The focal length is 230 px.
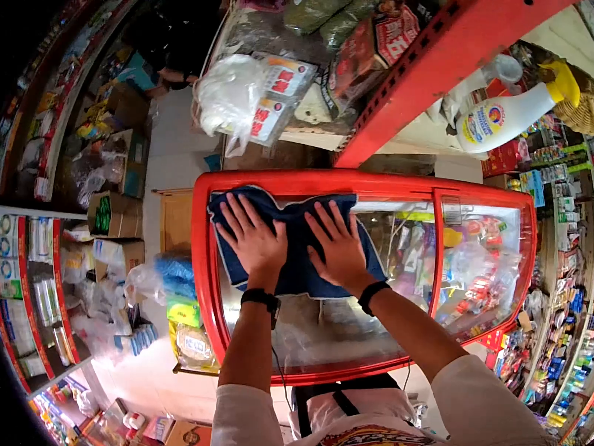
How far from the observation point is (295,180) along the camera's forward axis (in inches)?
21.19

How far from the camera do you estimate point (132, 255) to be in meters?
1.22

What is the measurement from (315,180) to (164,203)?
1.894 feet

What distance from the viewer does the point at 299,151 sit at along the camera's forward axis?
71.3cm

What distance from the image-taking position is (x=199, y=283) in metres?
0.48

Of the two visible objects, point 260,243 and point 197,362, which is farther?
point 197,362

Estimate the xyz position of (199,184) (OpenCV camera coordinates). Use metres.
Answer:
(-0.230, -0.088, 0.492)

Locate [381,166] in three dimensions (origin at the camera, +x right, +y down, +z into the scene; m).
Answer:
(0.288, -0.197, 0.735)

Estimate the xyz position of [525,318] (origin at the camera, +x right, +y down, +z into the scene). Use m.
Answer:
(1.881, 0.815, 1.042)

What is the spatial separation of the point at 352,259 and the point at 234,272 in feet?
0.85

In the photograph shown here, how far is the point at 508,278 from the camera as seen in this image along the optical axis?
61.8 cm

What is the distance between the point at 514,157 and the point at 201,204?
82.94 inches

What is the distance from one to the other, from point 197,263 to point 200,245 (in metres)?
0.04

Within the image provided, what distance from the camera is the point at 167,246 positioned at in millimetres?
750

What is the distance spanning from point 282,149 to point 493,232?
2.890 ft

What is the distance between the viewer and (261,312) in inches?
14.75

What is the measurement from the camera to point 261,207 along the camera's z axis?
0.49 meters

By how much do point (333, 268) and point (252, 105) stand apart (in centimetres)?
34.5

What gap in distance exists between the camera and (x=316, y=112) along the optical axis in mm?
346
